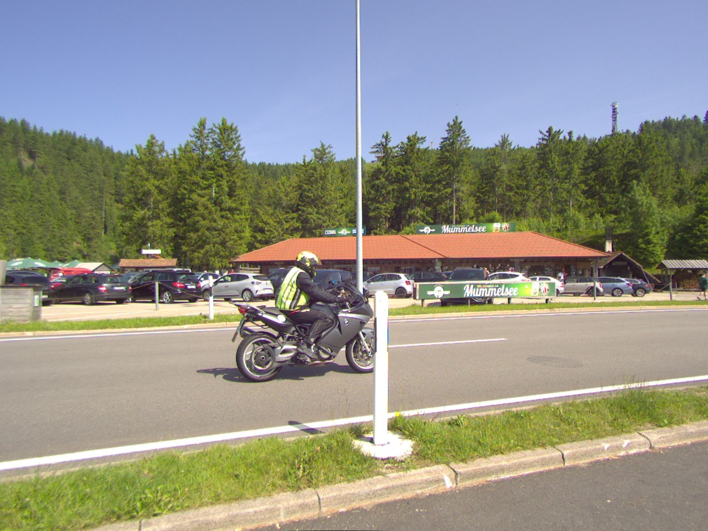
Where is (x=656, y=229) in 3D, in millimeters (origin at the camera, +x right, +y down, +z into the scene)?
(32349, -3651, 47827)

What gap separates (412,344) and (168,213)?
2140 inches

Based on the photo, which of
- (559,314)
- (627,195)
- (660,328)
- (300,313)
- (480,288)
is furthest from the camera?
(627,195)

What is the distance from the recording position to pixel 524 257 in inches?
1843

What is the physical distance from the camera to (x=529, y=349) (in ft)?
25.5

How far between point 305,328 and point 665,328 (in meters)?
9.45

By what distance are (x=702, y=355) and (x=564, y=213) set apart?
54780mm

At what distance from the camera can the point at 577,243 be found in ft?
145

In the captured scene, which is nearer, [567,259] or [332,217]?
[567,259]

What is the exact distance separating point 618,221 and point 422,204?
1234 inches

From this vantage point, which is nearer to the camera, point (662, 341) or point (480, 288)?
point (662, 341)

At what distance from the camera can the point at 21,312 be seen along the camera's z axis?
31.9ft

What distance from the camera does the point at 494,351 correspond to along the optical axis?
7429mm

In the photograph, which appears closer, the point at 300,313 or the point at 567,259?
the point at 300,313

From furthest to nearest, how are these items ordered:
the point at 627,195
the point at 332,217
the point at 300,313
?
1. the point at 332,217
2. the point at 627,195
3. the point at 300,313

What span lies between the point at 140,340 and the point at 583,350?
316 inches

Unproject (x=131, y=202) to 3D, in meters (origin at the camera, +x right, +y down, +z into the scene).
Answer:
(-29.51, -7.99, 56.74)

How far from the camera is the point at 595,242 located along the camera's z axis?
5148cm

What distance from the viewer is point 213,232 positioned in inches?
2068

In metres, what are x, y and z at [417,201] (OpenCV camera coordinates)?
(11.56, -11.29, 80.23)

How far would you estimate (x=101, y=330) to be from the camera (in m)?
9.34

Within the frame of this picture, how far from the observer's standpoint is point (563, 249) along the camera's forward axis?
143ft

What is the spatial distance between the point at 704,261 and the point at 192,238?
2156 inches
